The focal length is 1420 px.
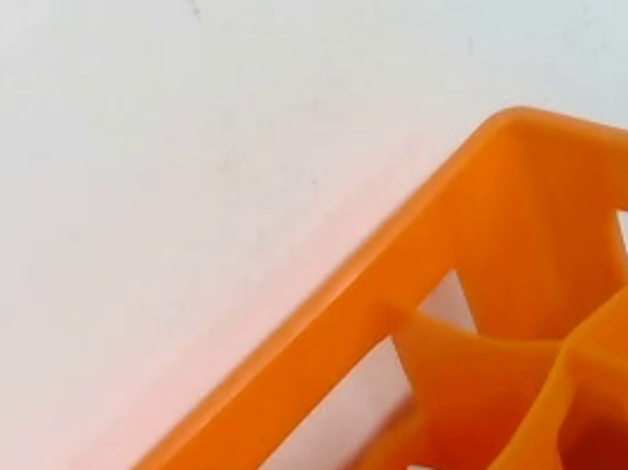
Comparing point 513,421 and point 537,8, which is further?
point 537,8

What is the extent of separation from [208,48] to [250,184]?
0.04 m

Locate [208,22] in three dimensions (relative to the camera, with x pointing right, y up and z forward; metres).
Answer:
(-0.024, 0.049, 0.335)

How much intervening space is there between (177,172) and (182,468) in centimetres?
7.0

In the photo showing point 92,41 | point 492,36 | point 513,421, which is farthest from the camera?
point 492,36

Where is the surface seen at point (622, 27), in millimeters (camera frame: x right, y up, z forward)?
(100, 68, 459)

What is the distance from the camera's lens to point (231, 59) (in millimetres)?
343

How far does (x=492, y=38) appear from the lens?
16.22 inches

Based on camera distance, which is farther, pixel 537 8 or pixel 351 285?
pixel 537 8

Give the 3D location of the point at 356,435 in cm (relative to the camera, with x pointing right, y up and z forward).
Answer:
(1.1, -5.5, 39.0)

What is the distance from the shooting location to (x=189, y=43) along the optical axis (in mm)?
333

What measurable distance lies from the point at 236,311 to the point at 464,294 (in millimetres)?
68

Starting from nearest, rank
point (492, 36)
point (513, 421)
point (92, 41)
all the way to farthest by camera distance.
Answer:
point (92, 41), point (513, 421), point (492, 36)

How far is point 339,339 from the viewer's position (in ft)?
1.20

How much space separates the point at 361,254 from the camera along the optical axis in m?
0.38

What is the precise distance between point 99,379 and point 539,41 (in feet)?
0.57

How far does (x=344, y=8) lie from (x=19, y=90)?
0.10 m

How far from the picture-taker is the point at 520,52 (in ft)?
1.39

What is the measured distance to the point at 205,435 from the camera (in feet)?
1.13

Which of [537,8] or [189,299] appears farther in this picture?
[537,8]

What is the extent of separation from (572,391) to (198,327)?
9.4 cm

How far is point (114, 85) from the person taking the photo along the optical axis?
32.1cm

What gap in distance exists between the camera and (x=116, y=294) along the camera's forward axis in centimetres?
33.6
